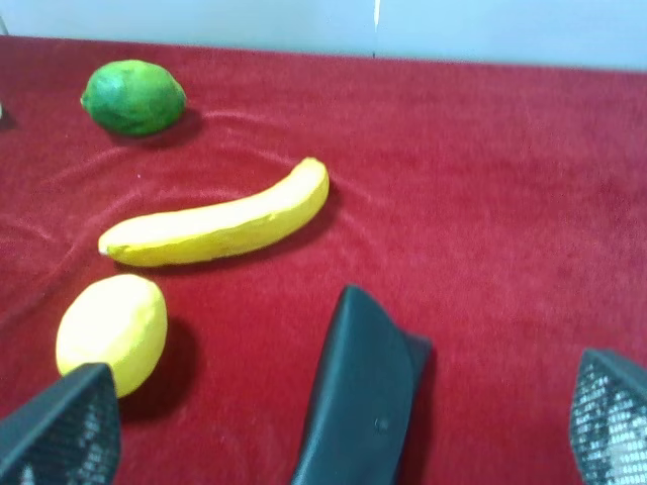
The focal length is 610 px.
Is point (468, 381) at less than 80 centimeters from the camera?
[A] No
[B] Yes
[B] Yes
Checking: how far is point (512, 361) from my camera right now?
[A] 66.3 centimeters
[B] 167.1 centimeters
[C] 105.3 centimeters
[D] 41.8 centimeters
[D] 41.8 centimeters
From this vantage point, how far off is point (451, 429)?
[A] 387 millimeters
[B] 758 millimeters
[A] 387 millimeters
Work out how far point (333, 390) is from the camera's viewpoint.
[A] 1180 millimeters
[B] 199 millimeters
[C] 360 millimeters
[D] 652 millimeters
[C] 360 millimeters
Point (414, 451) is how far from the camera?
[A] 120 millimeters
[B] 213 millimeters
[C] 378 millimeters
[C] 378 millimeters
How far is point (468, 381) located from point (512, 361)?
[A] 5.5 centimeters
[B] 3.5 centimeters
[B] 3.5 centimeters
